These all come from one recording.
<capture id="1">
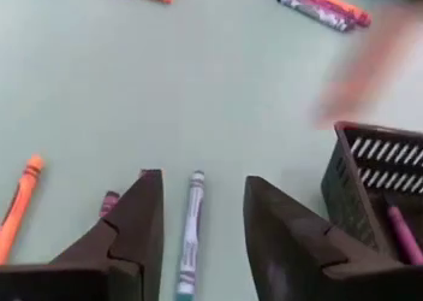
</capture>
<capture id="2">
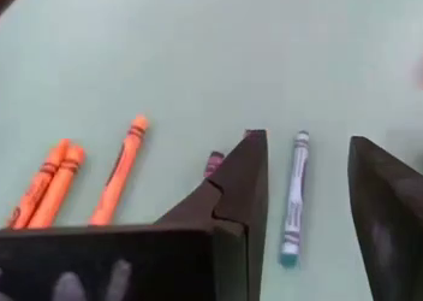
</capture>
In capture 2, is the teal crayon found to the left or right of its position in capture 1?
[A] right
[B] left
A
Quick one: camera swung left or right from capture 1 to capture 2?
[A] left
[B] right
A
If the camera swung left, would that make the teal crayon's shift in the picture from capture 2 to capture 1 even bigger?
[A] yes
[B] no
B
